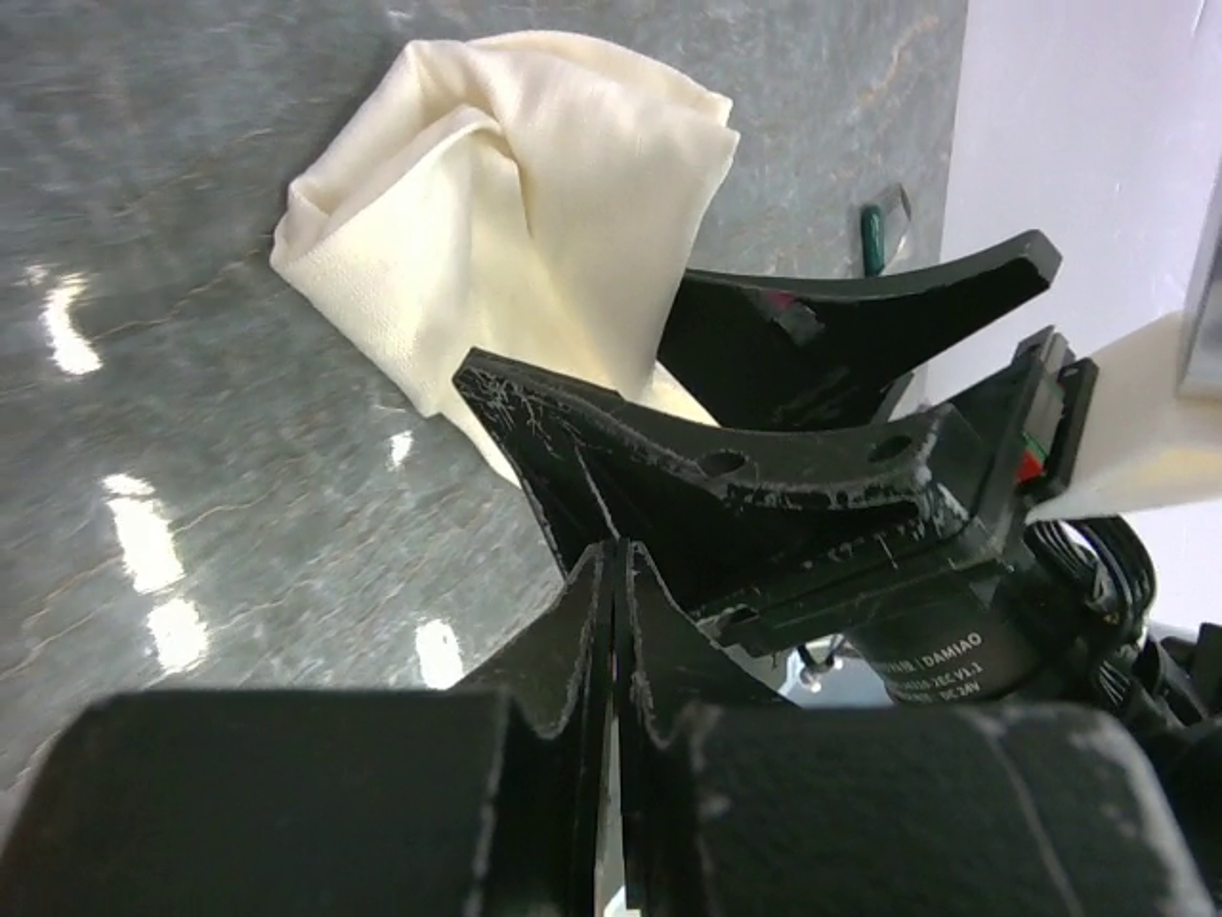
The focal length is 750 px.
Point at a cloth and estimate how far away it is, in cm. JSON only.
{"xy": [506, 205], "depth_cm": 20.7}
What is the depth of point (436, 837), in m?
0.031
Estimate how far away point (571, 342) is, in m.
0.232
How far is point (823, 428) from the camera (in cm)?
22.0
